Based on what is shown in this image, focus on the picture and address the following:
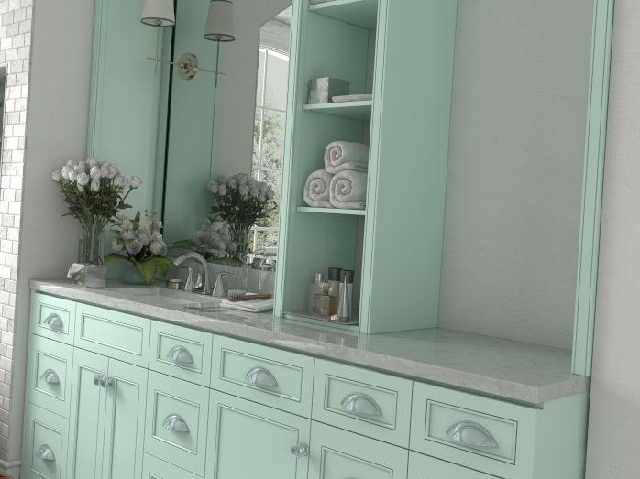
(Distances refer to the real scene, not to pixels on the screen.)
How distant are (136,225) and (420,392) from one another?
221 centimetres

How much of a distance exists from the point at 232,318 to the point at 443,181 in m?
1.00

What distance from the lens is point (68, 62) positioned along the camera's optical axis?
4185 millimetres

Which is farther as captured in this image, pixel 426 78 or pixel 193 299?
pixel 193 299

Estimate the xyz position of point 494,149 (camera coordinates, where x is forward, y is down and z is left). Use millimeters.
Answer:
(3153, -346, -668)

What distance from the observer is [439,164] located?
3.25m

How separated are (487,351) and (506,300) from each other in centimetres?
38

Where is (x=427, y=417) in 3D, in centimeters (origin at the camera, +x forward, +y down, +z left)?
(247, 53, -32)

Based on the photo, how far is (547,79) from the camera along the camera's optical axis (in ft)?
9.88

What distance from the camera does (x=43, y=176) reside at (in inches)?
163

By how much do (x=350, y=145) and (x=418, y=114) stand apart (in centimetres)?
29

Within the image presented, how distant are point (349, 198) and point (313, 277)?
1.50 ft

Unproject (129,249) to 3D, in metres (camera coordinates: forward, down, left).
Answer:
(4.14, 0.05, 0.98)

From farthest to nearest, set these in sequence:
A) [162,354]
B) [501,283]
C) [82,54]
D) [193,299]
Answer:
[82,54]
[193,299]
[162,354]
[501,283]

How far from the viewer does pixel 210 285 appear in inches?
157

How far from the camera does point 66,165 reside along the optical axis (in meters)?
4.00

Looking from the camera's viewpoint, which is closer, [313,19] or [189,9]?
[313,19]

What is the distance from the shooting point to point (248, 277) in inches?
159

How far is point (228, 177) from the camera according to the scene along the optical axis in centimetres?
418

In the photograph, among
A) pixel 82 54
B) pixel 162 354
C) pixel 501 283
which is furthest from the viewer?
pixel 82 54

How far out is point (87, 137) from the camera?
430 cm

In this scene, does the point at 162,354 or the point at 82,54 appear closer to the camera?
the point at 162,354

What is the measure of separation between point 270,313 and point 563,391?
54.4 inches
